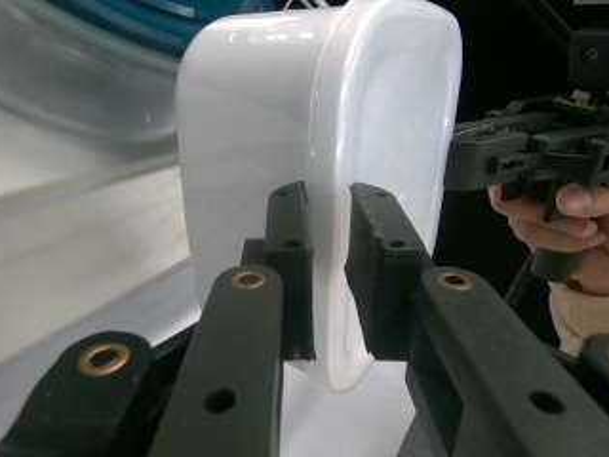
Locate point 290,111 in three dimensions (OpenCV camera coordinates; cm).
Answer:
(-0.4, -3.6, 12.8)

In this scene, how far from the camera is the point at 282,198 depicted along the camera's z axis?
10.6cm

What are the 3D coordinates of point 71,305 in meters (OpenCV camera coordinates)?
(-0.179, 0.059, 0.314)

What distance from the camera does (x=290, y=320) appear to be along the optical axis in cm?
8.5

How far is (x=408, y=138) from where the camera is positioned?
178mm

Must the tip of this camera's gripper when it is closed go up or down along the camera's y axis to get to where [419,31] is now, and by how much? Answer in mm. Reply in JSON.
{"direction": "up", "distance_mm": 68}

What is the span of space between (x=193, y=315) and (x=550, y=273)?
0.297 m

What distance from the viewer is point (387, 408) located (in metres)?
0.472

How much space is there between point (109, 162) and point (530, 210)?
37.3 cm

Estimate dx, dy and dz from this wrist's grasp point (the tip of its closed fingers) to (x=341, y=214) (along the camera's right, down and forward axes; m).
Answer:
(0.007, 0.000, 0.015)

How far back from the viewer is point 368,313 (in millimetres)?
89

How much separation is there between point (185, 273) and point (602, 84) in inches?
14.12

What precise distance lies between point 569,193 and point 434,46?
0.325 feet

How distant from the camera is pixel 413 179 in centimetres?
18.9

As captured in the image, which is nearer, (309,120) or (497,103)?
(309,120)

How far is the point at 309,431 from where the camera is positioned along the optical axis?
1.297 ft

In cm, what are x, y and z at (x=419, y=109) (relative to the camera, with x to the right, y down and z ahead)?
(4.9, -5.1, 17.7)

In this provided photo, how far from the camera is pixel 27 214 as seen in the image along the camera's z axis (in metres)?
0.332

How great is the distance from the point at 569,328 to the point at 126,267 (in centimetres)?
36.4

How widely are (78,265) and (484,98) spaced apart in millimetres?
1122

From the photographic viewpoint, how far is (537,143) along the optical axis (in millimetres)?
191

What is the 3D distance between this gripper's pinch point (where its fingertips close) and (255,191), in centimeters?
5.0

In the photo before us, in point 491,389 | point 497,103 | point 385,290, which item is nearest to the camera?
point 491,389

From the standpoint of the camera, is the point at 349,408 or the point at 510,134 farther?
the point at 349,408

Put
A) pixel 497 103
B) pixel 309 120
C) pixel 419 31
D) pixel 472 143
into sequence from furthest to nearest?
pixel 497 103, pixel 472 143, pixel 419 31, pixel 309 120

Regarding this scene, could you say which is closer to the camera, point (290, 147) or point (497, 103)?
point (290, 147)

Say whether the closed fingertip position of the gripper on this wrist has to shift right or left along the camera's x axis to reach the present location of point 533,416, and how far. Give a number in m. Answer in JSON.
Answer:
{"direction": "right", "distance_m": 0.023}
